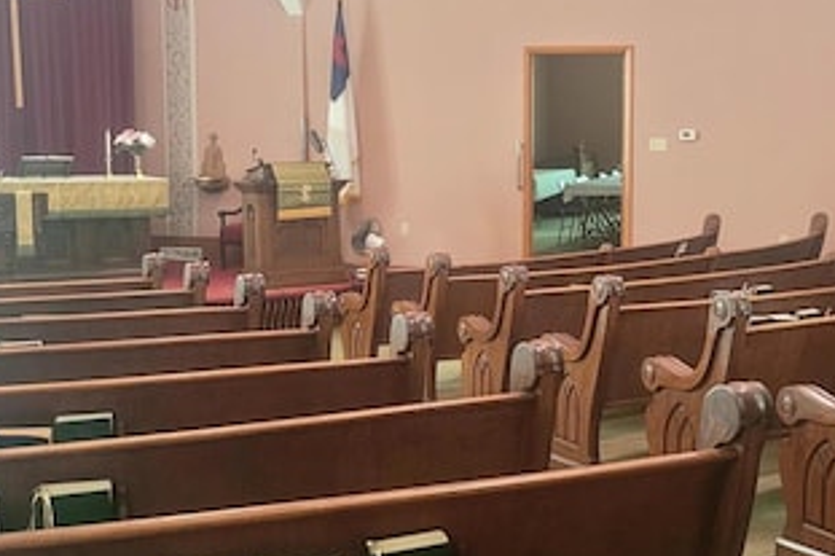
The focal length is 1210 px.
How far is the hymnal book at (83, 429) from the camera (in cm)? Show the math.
Opposite edges: (51, 430), (116, 423)
Actual span ≈ 14.3 cm
Apparent span = √((116 - 51)² + (430 - 423)²) = 65 px
Distance from the camera = focal length · actual span / apparent span = 1210 · 14.3 / 65 = 266.2 cm
